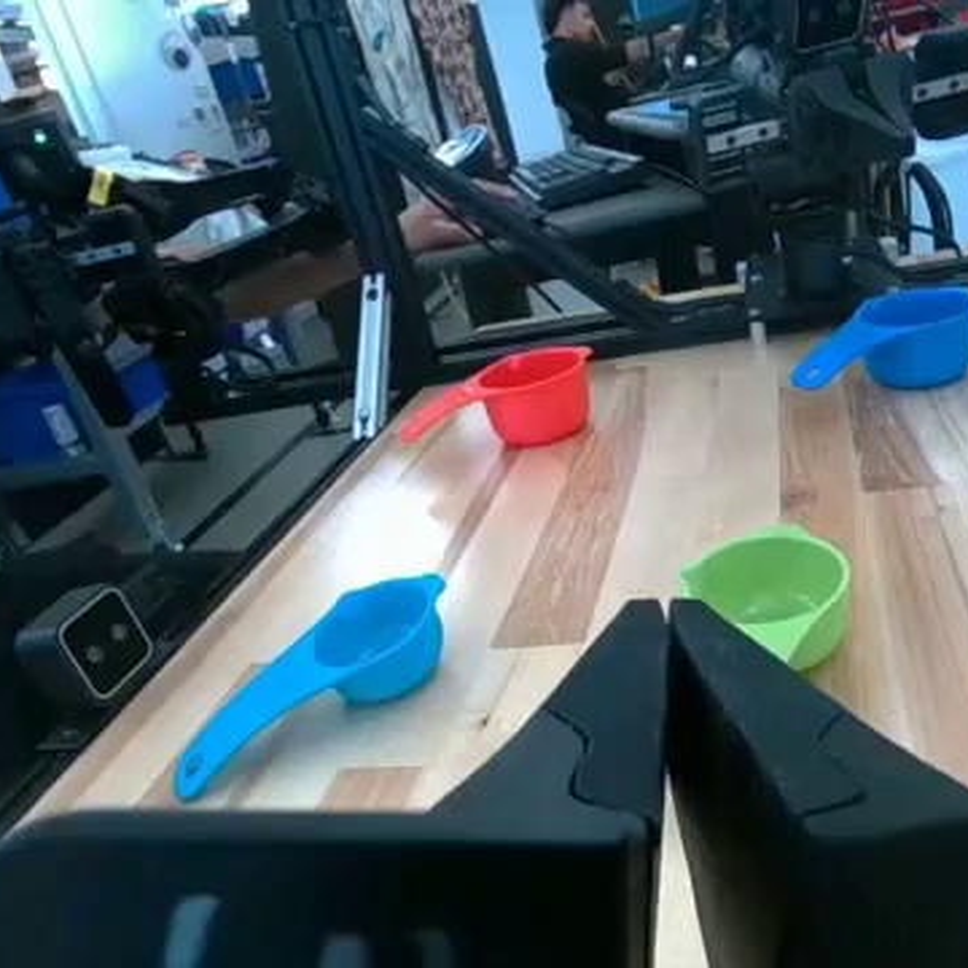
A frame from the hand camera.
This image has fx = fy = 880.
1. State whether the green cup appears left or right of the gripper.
I'm going with right.
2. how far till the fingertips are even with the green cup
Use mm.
Approx. 248 mm.
